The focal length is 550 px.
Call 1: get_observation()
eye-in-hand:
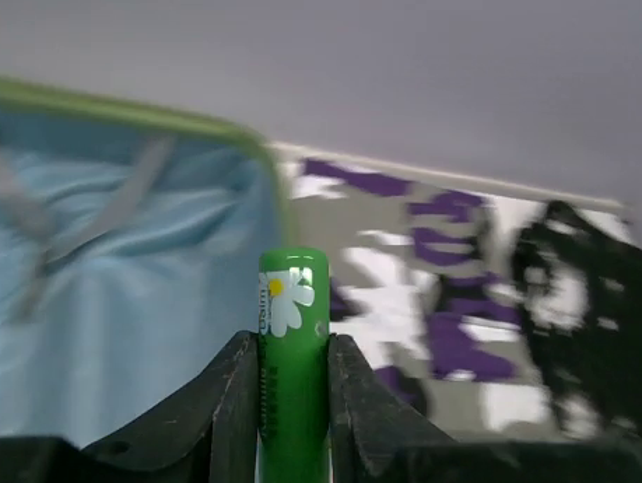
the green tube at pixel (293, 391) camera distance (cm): 13.1
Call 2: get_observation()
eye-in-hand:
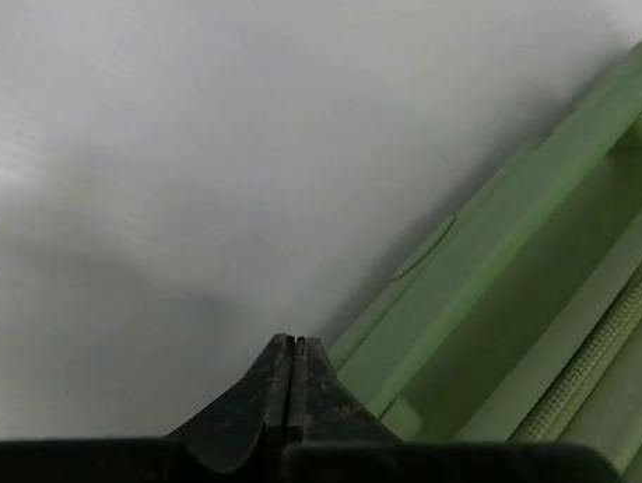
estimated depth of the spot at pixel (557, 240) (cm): 20.4
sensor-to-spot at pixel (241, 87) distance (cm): 22.4
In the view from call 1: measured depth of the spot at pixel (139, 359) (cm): 41.6
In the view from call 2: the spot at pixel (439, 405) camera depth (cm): 18.7
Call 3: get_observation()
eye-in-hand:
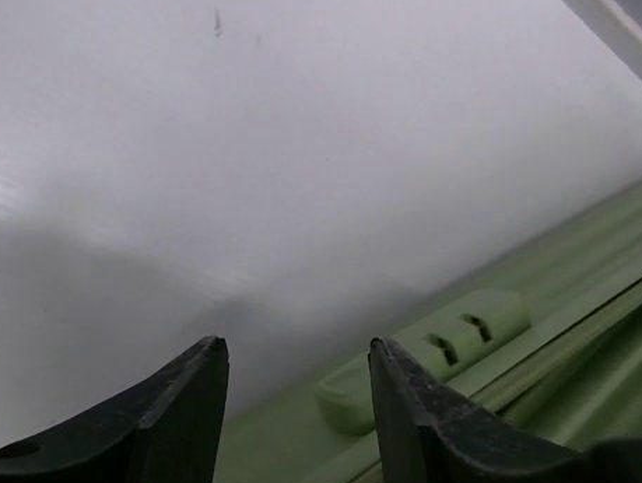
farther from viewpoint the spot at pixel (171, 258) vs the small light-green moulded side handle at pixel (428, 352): spot at pixel (171, 258)
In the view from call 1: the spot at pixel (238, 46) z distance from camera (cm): 54.1
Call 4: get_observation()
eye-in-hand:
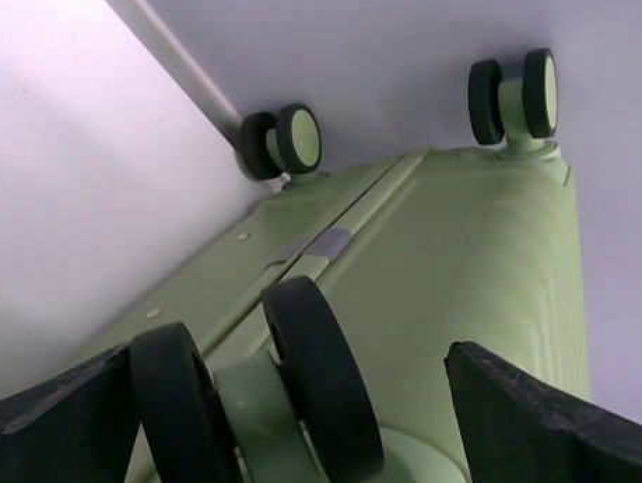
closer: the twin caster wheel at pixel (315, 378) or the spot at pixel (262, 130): twin caster wheel at pixel (315, 378)
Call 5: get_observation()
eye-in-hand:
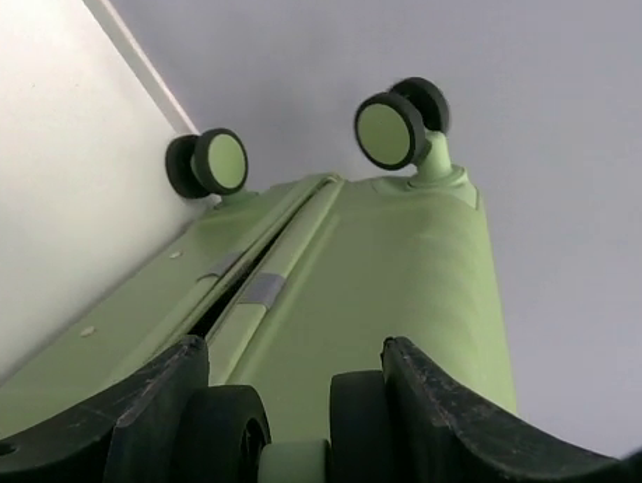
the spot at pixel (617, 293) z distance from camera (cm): 59.1
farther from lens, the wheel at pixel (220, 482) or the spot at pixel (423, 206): spot at pixel (423, 206)
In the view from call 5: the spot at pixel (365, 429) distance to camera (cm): 10.3
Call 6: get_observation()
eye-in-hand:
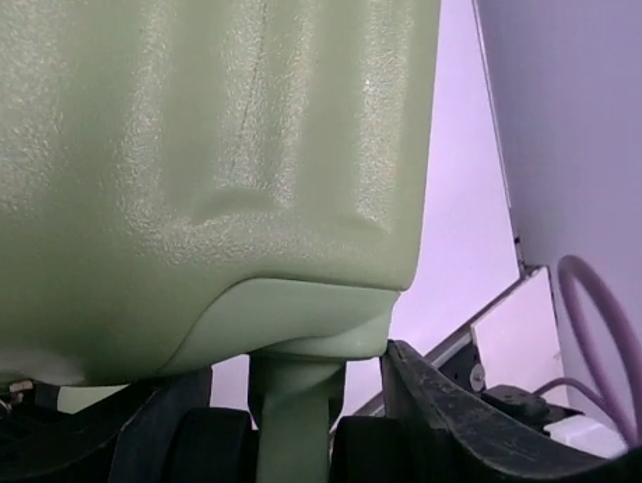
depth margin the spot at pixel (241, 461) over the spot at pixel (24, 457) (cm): 3.8
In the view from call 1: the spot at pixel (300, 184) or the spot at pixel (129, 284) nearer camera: spot at pixel (129, 284)
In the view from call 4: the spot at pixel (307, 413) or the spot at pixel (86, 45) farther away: spot at pixel (86, 45)
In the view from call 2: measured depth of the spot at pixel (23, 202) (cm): 19.2
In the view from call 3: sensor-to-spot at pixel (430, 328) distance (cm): 19.9
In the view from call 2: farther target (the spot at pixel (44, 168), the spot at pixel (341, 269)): spot at pixel (341, 269)
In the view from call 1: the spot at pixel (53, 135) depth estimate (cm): 43.0
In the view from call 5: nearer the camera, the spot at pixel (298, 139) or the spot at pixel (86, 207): spot at pixel (86, 207)
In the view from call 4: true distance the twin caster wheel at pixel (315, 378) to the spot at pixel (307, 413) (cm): 0.8
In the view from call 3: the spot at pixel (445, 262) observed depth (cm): 29.9
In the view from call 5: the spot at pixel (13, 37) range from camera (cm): 34.3
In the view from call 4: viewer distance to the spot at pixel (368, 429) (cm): 11.3
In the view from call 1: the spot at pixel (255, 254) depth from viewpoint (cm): 45.2
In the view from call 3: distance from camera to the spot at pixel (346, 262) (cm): 27.1
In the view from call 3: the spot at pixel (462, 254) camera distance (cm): 30.5
